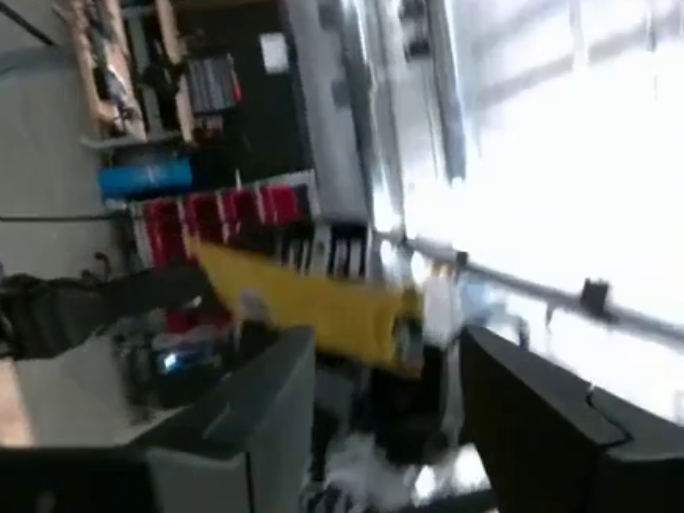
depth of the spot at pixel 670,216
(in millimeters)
I'd say 2355 millimeters.
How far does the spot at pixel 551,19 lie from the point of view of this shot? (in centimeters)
299.0 centimeters, roughly.
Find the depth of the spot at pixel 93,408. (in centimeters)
It's 315.6 centimeters away.
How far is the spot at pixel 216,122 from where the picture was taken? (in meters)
Looks like 4.606 meters.
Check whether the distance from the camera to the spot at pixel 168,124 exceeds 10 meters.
no
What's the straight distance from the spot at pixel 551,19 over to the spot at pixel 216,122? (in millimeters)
Straight line: 2881 millimeters.
